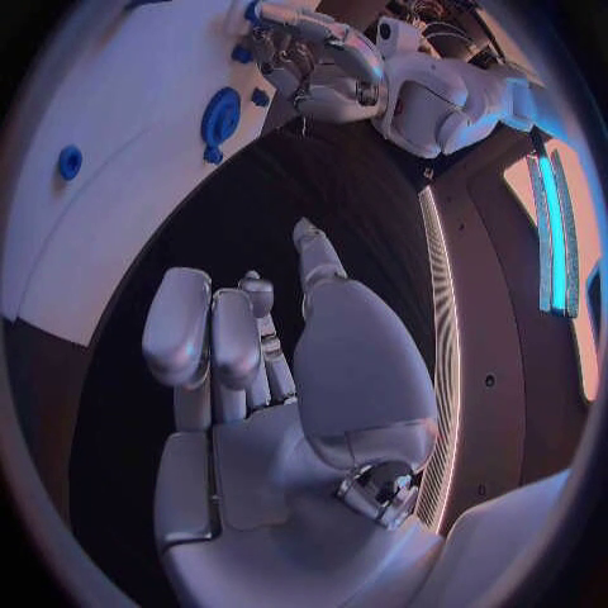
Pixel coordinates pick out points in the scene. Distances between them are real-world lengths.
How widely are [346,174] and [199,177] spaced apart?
115.6cm

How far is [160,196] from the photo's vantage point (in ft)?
0.441

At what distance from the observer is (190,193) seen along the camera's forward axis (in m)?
0.190

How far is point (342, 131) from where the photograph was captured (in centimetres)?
124.6

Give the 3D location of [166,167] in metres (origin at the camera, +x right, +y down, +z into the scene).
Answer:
(-0.135, -0.110, 0.119)

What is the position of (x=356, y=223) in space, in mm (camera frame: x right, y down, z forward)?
(350, -395, 971)

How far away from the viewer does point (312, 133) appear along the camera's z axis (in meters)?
0.978

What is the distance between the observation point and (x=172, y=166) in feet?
0.418

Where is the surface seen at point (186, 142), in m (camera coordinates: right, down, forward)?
(-0.119, -0.136, 0.124)

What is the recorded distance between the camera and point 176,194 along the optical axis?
162 millimetres

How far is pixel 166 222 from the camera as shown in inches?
6.76

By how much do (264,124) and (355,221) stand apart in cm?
82.6

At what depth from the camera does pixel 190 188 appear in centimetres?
18.4

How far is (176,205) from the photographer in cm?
17.5
